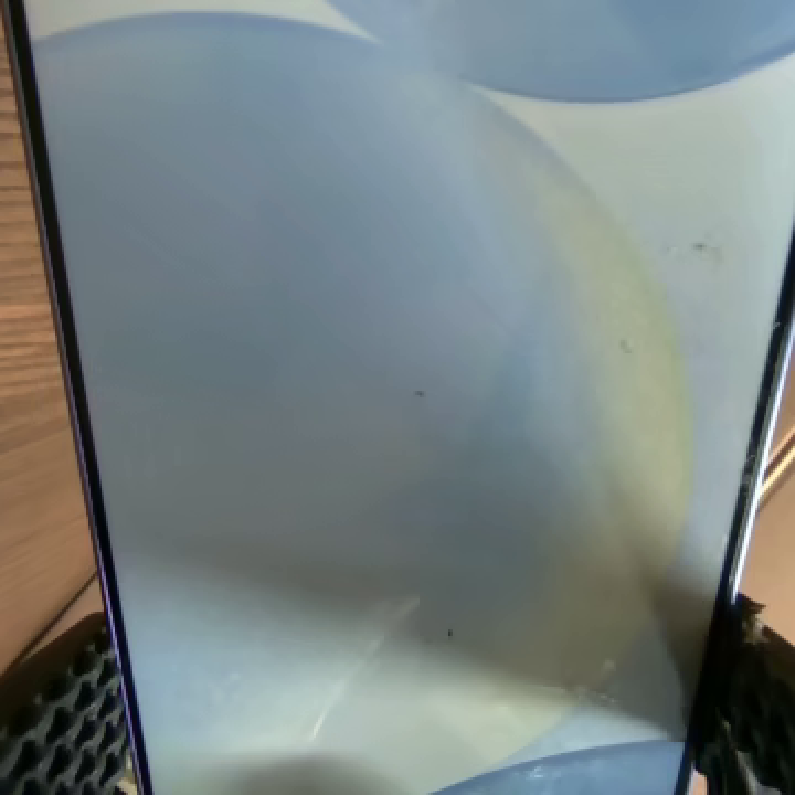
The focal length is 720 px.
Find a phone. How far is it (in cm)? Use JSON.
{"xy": [431, 219], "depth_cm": 7.0}
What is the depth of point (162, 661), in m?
0.09
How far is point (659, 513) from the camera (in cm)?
8.1
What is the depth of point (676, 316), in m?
0.07
